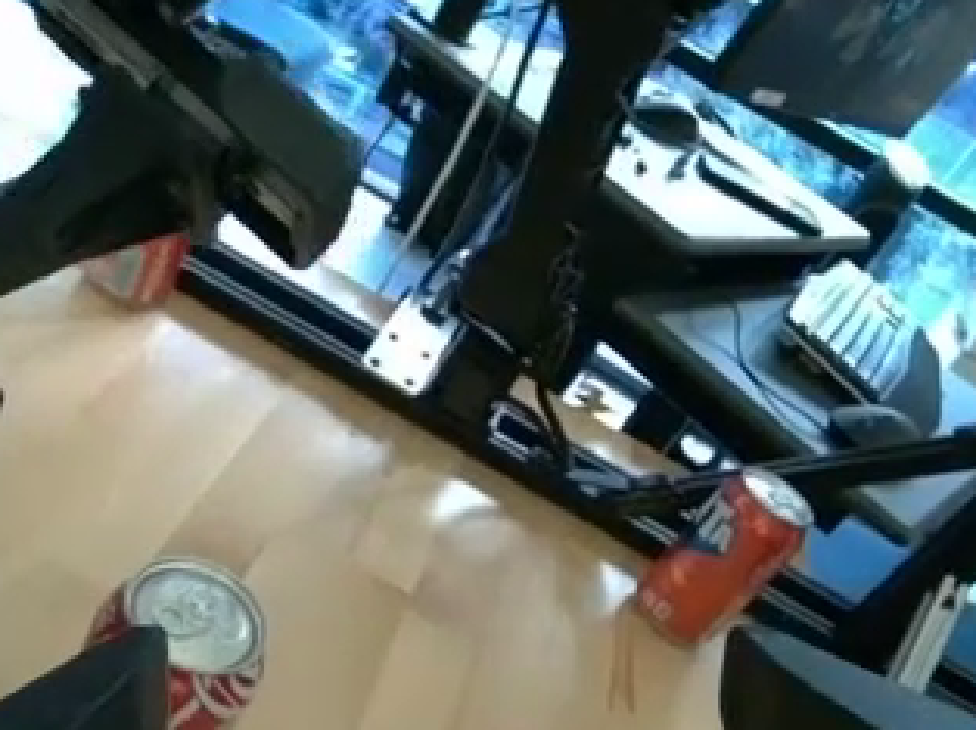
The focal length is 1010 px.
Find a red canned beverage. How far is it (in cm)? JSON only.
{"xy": [184, 594], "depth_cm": 36.7}
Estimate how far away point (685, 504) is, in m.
0.760
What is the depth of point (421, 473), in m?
0.733
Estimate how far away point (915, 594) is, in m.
0.739
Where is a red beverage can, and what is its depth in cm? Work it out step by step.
Position in the image: (716, 570)
Edges: (656, 628), (789, 485)
Apparent size = sqrt((789 - 656)^2 + (628 - 485)^2) = 195 px
Physical size ≈ 13.3 cm
Distance from the camera = focal length * physical size / apparent size = 1010 * 13.3 / 195 = 68.9 cm
